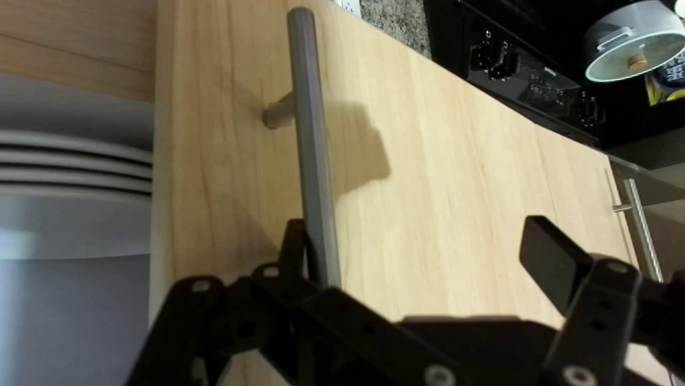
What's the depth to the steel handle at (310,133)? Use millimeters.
145 millimeters

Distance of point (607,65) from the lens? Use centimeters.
116.8 centimeters

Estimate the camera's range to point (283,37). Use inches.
8.2 inches

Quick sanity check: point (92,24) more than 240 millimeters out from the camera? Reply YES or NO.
NO

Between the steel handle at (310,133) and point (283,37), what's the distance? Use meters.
0.089 meters

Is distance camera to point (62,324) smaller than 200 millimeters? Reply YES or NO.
NO

